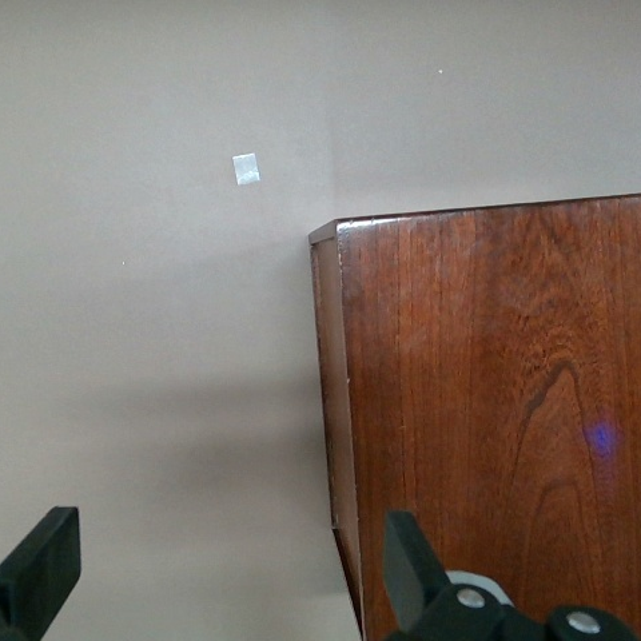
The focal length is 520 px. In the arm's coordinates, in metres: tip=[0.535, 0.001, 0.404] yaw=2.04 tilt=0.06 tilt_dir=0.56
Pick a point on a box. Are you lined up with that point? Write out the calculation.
Box: pixel (502, 402)
Where the gripper would land: (255, 329)
Error right in the picture ≈ 0.181 m
Error up in the picture ≈ -0.024 m
Picture right, in the arm's axes = (cos(yaw), sin(yaw)) = (cos(2.04), sin(2.04)) = (-0.452, 0.892)
Picture up, in the arm's axes = (-sin(yaw), cos(yaw)) = (-0.892, -0.452)
Move = error right · picture right + error up · picture up = 0.181 · (-0.452, 0.892) + (-0.024) · (-0.892, -0.452) = (-0.060, 0.172) m
Target = tip + move = (0.535, 0.001) + (-0.060, 0.172) = (0.475, 0.173) m
Length of the move = √((-0.060)² + 0.172²) = 0.182 m
Lined up (within 0.02 m)? 0.182 ≥ 0.02, so no
